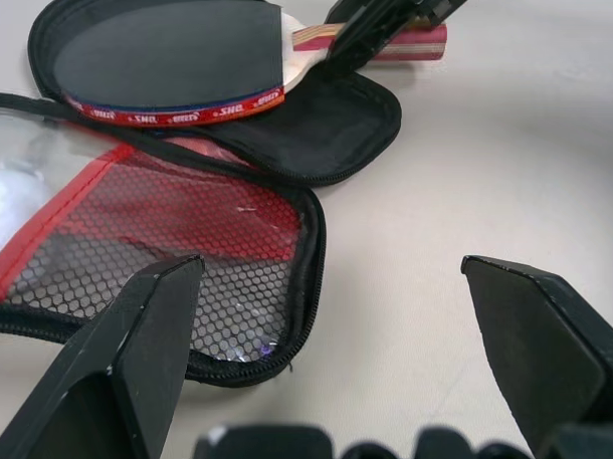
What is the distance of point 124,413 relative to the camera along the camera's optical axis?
0.198 ft

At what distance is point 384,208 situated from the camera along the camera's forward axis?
206 millimetres

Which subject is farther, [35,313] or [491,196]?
[491,196]

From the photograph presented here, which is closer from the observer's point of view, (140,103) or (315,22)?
(140,103)

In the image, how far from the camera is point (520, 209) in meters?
0.208

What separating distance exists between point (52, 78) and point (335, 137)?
0.181 m

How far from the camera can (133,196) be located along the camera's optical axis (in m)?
0.181

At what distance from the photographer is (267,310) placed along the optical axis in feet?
0.513

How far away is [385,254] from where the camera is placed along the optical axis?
0.620 feet

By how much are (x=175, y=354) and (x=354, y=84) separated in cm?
21.4

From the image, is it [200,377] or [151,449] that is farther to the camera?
[200,377]

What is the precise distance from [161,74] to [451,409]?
231 mm

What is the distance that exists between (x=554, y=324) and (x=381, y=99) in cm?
19.9

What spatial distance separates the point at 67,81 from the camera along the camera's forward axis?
0.235 meters

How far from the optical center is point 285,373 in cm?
15.5

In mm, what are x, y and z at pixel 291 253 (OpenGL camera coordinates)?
(-7, -11, -182)

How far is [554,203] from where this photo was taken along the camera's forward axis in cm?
21.1

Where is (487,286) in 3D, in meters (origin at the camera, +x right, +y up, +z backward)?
(0.042, -0.013, -0.093)

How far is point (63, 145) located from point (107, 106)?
3.1cm

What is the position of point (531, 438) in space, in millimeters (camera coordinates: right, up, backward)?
(43, -40, -74)

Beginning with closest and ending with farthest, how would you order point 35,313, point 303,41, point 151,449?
point 151,449, point 35,313, point 303,41

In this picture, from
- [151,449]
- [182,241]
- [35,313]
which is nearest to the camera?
[151,449]
